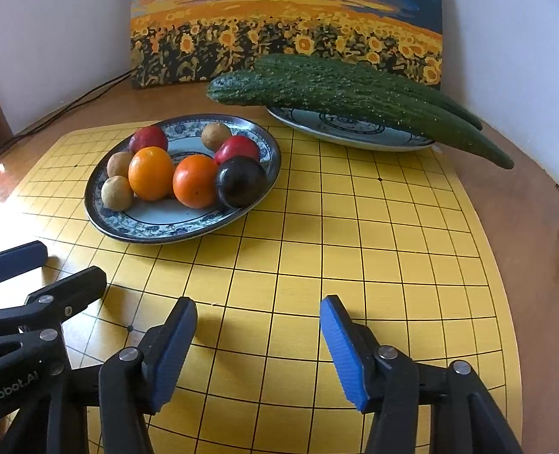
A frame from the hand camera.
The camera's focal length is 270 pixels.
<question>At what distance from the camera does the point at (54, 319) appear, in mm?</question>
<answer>74 millimeters</answer>
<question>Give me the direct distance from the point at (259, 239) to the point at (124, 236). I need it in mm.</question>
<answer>80 millimeters</answer>
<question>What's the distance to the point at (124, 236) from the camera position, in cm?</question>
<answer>13.4 centimeters</answer>
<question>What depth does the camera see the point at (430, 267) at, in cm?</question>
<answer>14.4 centimeters</answer>
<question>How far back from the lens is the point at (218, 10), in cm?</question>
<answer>28.4 centimeters</answer>
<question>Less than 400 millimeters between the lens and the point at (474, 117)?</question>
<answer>Yes</answer>
